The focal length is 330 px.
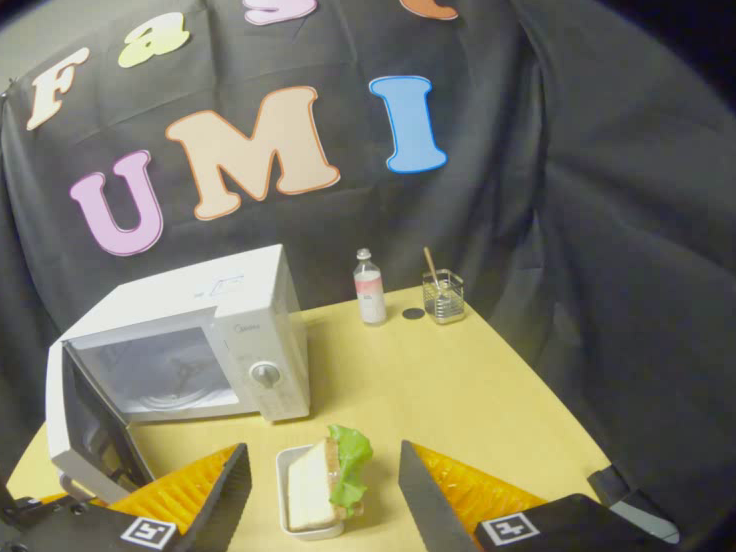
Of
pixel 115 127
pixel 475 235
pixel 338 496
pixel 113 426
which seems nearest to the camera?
pixel 338 496

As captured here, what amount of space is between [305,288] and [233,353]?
45.4 centimetres

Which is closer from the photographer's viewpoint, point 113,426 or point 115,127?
point 113,426

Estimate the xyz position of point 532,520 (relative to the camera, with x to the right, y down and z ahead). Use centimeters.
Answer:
(5.3, 7.6, 5.7)

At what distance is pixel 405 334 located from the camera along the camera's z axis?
708 millimetres

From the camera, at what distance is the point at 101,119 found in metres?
0.514

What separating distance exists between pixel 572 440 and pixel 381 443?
303 mm

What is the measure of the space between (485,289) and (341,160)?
60.5cm

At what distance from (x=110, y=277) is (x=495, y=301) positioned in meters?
1.190

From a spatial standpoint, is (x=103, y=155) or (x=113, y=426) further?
(x=103, y=155)

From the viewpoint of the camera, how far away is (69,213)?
593 mm

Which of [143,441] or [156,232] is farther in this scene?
[156,232]

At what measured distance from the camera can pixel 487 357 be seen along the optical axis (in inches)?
23.00

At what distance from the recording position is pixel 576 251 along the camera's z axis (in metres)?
0.779

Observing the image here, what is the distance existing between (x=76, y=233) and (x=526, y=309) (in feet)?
4.636

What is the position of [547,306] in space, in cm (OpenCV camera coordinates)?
(60.2, 9.2, 95.0)

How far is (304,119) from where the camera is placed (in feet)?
2.186

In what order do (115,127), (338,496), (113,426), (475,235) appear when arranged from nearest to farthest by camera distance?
(338,496), (113,426), (115,127), (475,235)

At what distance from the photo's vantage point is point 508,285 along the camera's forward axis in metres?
0.983

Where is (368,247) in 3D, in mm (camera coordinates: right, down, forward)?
(3, -85, 845)

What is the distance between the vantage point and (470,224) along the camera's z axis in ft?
2.833

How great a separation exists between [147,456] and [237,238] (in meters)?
0.609

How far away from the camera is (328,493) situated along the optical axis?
9.92 inches
